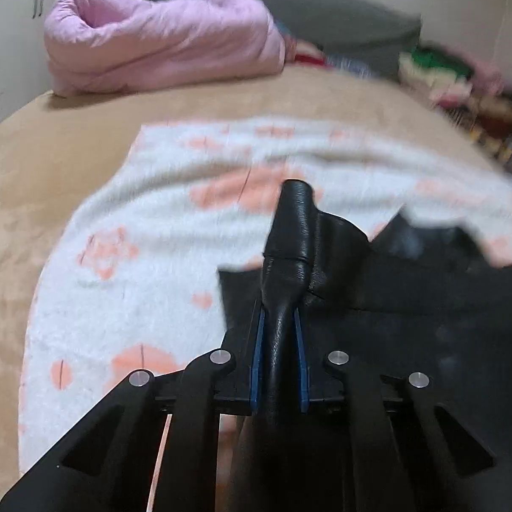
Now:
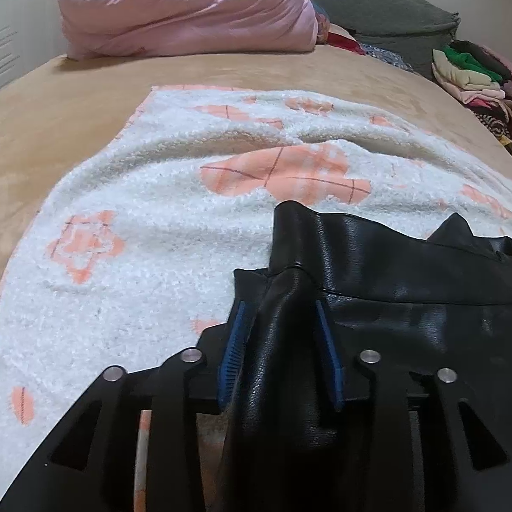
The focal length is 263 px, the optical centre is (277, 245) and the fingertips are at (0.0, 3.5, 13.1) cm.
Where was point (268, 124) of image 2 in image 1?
[239, 151]
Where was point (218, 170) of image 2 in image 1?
[202, 191]
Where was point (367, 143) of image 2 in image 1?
[323, 157]
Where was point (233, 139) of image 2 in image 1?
[212, 166]
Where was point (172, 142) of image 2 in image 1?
[166, 172]
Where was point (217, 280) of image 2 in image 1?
[207, 268]
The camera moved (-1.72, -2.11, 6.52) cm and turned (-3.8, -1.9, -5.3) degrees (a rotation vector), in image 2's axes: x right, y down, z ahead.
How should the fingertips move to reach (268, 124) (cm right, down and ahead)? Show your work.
Same point in image 1: (239, 151)
Lens distortion: too large to triangulate
Estimated depth ≈ 25.8 cm
Right of the camera ≈ -1.0 cm
Down from the camera ≈ -12.8 cm
From the fingertips = (right, down, depth) - fingertips = (-1.0, -12.8, 25.8) - (0.0, 3.5, 13.1) = (-1.0, -16.3, 12.7) cm
If I closed now, would that point be between the fingertips? no
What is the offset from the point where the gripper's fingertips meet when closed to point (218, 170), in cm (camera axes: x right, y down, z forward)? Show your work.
Same point in image 1: (202, 191)
Lens distortion: small
With the camera's turn undone = (202, 191) rotated by (3.8, 1.9, 5.3) degrees = (216, 167)
Shift in y = 167 - 170 = -3 px, too small to triangulate
Estimated depth ≈ 20.7 cm
Right of the camera ≈ -4.9 cm
Down from the camera ≈ -6.2 cm
From the fingertips = (right, down, depth) - fingertips = (-4.9, -6.2, 20.7) - (0.0, 3.5, 13.1) = (-4.9, -9.7, 7.6) cm
If I closed now, would that point be between the fingertips? no
